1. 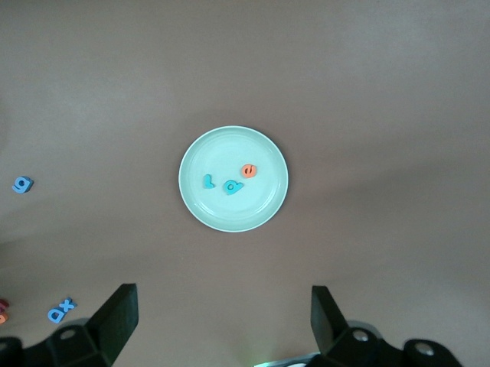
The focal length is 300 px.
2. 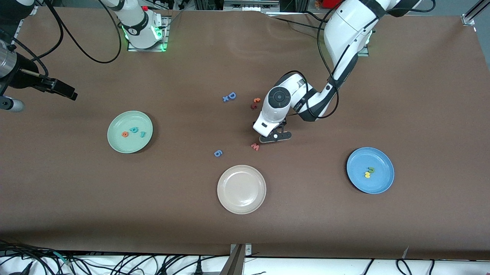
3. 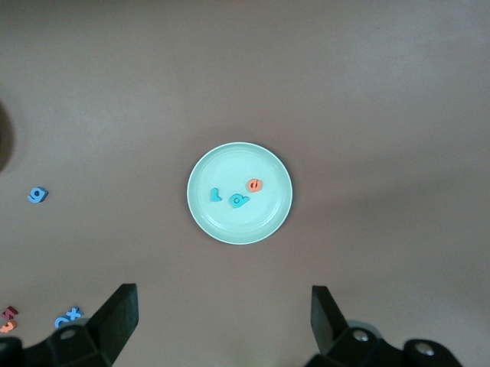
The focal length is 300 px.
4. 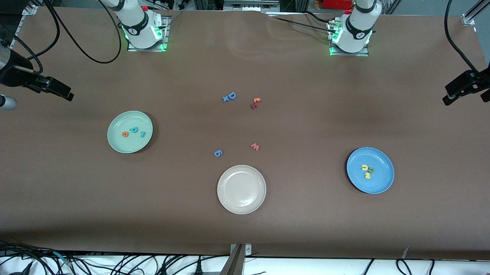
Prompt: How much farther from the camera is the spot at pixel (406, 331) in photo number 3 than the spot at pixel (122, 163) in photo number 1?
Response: 3.8 inches

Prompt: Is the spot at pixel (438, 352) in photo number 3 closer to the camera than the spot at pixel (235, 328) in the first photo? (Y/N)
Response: Y

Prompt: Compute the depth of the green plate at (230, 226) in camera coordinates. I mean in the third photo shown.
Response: 23.4 inches

